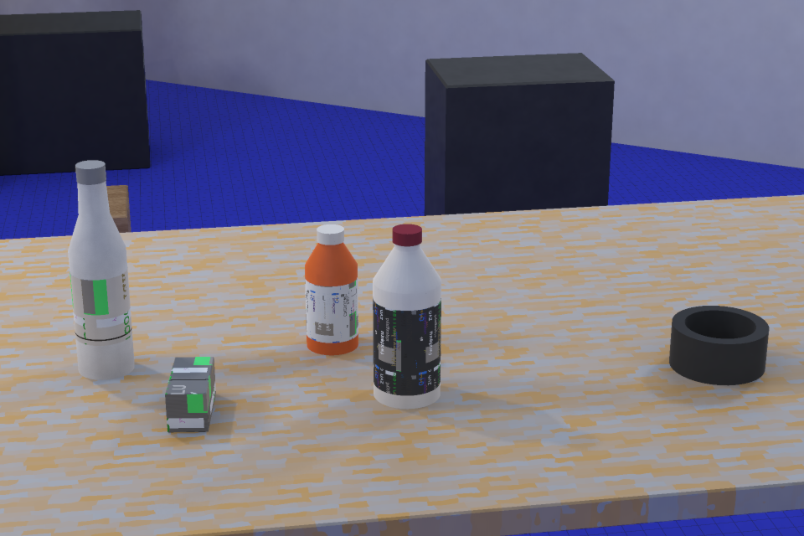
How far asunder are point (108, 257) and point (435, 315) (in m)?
0.345

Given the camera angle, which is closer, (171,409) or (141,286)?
(171,409)

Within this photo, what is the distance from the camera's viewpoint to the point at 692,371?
5.202 feet

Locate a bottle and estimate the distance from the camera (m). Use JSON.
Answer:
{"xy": [407, 324], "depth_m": 1.491}

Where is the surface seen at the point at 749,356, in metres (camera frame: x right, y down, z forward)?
(0.367, 0.093, 1.571)

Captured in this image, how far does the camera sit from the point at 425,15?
4.774 metres

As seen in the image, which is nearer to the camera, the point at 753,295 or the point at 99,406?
the point at 99,406

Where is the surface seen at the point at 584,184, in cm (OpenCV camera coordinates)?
(34.9, -15.9, 284.2)

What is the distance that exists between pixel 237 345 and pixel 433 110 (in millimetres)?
1283

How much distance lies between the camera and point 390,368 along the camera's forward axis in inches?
59.61

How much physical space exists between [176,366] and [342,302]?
20.7cm

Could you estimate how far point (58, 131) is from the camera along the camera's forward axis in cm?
430.2

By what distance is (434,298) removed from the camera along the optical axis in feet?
4.905

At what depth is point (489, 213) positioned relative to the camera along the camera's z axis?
2.079 m

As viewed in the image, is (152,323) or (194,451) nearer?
(194,451)

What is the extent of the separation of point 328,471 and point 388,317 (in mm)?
176

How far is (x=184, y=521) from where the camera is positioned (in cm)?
132.4

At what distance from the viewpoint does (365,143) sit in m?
4.624
